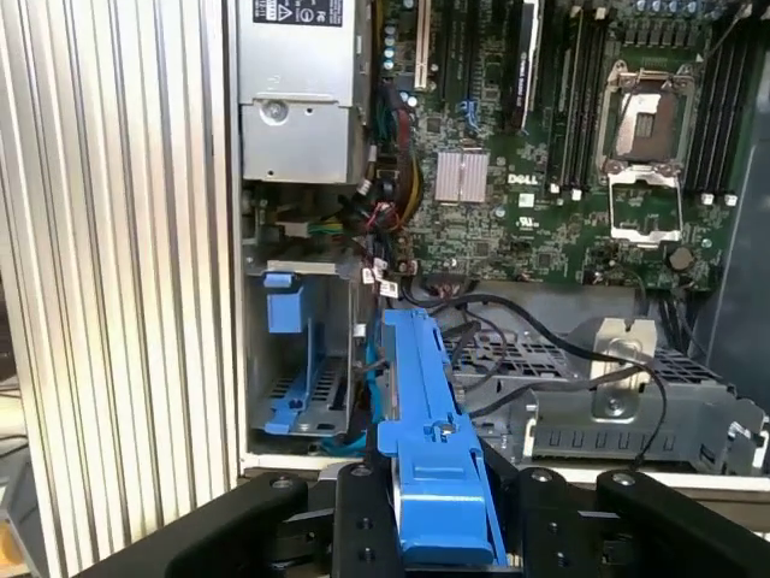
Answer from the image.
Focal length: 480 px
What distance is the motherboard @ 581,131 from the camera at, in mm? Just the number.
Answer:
419
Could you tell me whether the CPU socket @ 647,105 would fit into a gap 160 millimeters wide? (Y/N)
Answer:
Y
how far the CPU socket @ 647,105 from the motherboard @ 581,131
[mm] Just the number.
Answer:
61
